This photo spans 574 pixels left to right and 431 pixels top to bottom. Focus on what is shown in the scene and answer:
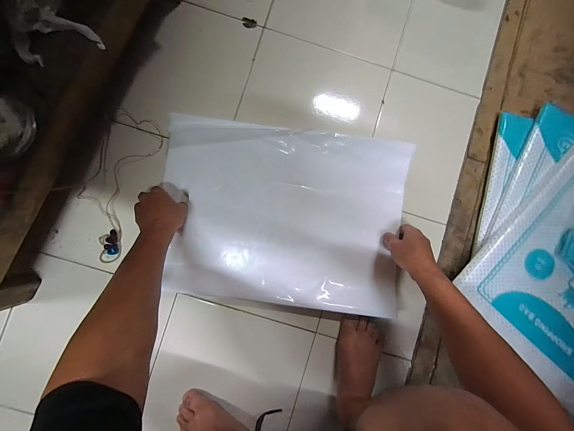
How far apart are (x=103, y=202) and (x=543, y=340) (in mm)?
888

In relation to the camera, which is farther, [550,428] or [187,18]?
[187,18]

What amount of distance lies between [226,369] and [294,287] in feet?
0.776

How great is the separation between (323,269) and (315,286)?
0.036 m

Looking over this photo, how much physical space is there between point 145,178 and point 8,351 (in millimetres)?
438

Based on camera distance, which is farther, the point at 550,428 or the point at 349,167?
the point at 349,167

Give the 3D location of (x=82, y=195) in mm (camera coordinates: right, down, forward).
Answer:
(-407, -40, 490)

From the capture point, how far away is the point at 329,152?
1.602 feet

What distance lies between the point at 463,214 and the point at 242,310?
50.4 centimetres

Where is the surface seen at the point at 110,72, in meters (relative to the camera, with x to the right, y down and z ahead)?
(-0.327, -0.265, 0.456)

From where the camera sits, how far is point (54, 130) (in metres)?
0.397

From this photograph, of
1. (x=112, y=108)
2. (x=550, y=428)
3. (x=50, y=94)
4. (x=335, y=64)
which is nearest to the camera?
(x=550, y=428)

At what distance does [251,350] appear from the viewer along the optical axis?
0.534m

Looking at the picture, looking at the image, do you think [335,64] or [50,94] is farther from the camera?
[335,64]

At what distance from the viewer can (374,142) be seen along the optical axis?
1.604 feet

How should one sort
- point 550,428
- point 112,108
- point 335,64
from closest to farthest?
point 550,428, point 112,108, point 335,64

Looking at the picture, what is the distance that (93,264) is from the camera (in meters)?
0.492

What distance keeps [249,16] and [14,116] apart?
1.513 feet

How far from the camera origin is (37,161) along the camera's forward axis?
38.6 centimetres

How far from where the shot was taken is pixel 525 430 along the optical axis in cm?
24.7

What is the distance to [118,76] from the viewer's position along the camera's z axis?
18.55 inches

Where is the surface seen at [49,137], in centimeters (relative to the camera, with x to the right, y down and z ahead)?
(-37.7, -12.4, 39.1)

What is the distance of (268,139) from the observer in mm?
487
